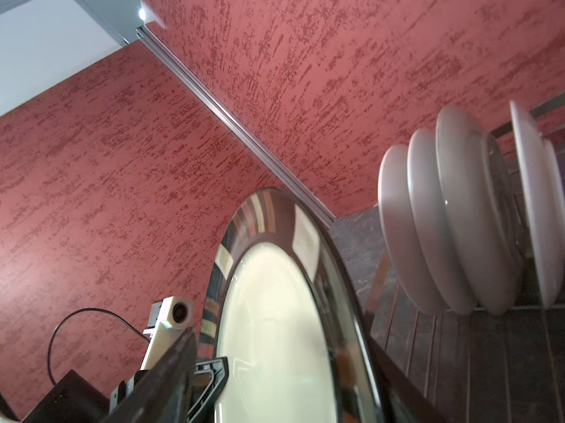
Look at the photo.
After going 30 mm forward, am I still short of the dish rack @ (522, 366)? Yes or no?
yes
Determine whether the round white plate @ (398, 225) is within 470 mm of the end-effector fingertips. Yes or no?
yes
What's the sideways correction so the jaws line up with the dish rack?
244 mm right
